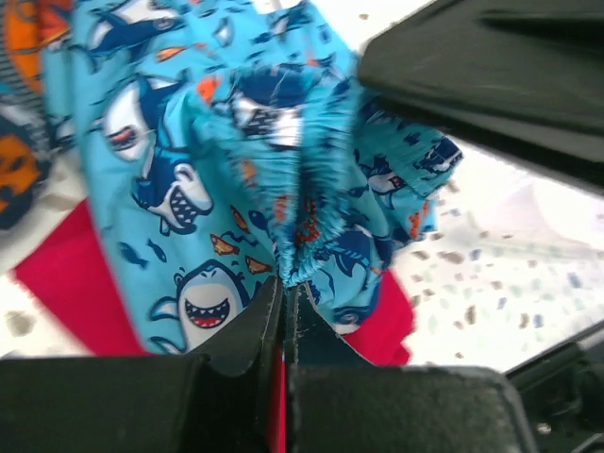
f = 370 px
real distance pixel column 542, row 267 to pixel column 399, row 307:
8.8 in
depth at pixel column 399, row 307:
12.6 in
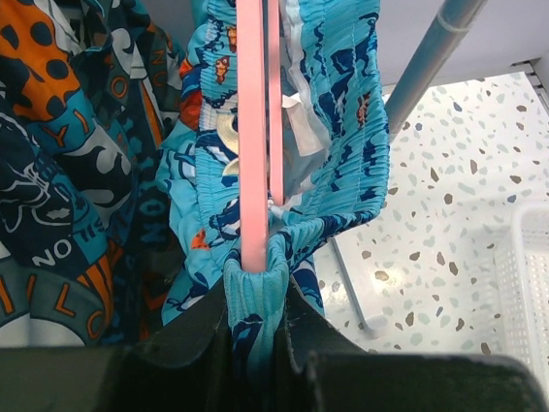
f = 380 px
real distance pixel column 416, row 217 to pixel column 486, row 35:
12.9 in
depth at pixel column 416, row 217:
23.0 in
